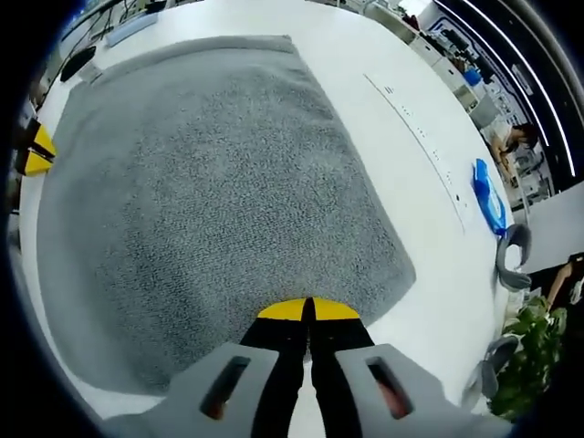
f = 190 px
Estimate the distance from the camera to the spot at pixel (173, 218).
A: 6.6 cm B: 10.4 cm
B: 10.4 cm
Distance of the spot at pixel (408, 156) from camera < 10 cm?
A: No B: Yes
A: No
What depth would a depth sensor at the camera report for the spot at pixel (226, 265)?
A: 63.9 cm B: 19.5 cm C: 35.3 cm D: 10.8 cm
D: 10.8 cm
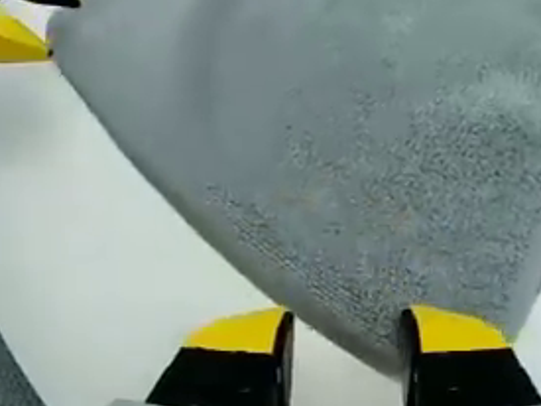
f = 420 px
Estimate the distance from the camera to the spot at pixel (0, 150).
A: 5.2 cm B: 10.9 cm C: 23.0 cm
C: 23.0 cm
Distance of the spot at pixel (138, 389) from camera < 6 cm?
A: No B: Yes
A: No
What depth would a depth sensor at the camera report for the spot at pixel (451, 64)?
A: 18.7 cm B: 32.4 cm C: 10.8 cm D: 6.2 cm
A: 18.7 cm
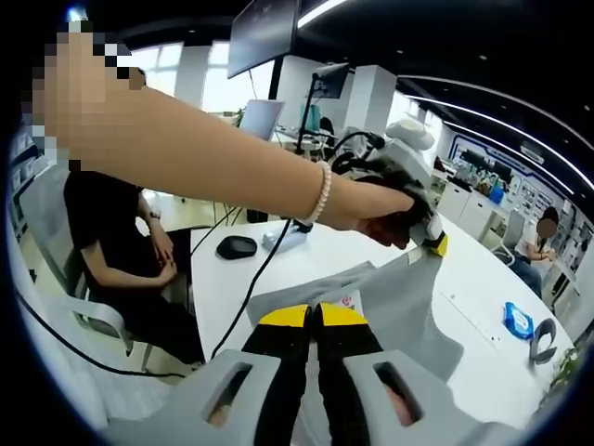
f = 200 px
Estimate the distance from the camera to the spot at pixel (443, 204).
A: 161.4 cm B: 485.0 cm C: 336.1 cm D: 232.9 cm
D: 232.9 cm
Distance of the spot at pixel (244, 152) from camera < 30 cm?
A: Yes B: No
A: Yes
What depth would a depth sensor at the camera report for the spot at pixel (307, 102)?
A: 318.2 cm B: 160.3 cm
B: 160.3 cm
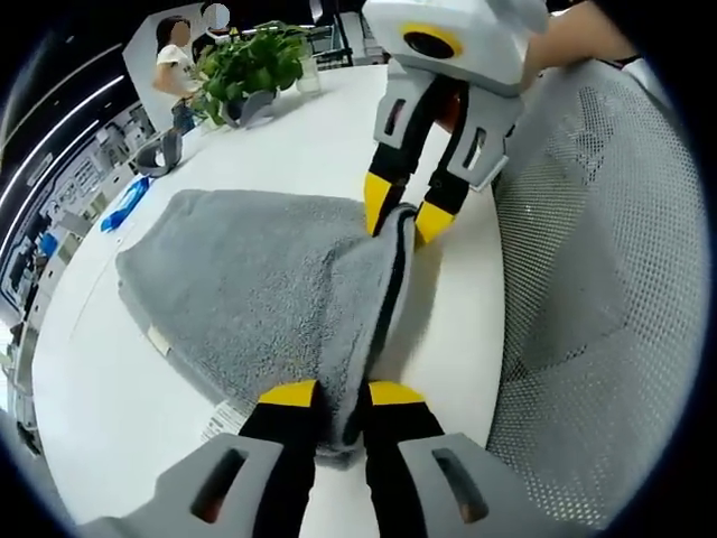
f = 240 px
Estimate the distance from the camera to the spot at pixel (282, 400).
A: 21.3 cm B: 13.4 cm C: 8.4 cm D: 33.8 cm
C: 8.4 cm
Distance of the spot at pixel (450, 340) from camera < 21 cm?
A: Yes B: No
A: Yes
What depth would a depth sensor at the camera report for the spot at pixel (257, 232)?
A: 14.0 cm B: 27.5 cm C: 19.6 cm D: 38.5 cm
C: 19.6 cm
